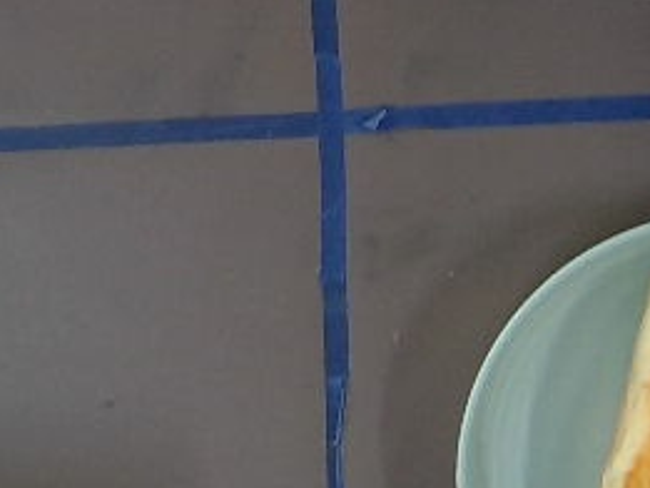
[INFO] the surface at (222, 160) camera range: 45.3 cm.
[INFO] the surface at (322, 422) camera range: 46.9 cm.
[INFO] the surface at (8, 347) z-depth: 46.0 cm.
